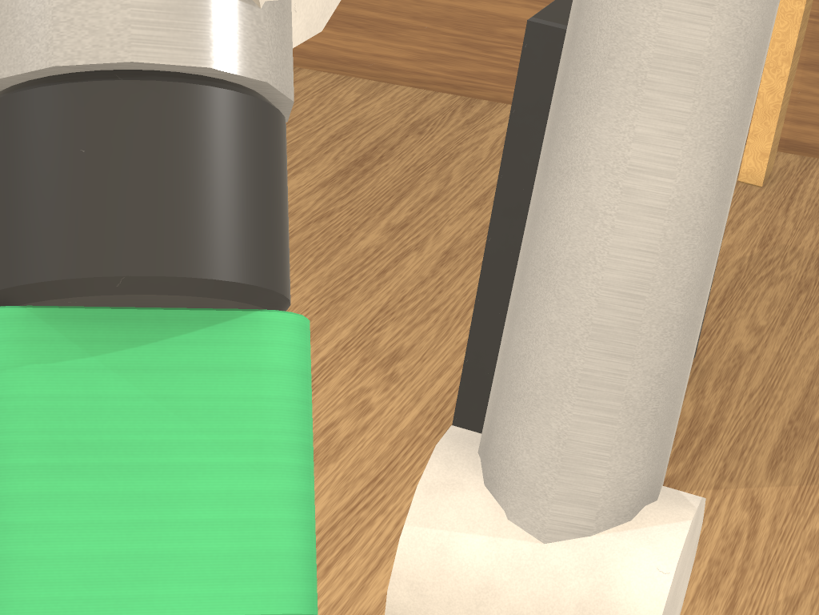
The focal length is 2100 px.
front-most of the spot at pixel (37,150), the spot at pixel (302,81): The spot at pixel (37,150)
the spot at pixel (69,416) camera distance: 40.2 cm
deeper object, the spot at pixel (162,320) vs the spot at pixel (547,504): The spot at pixel (547,504)
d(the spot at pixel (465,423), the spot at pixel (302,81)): 156.1 cm
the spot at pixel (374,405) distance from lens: 288.8 cm
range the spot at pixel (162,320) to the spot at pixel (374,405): 248.2 cm
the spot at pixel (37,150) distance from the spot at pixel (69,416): 5.1 cm
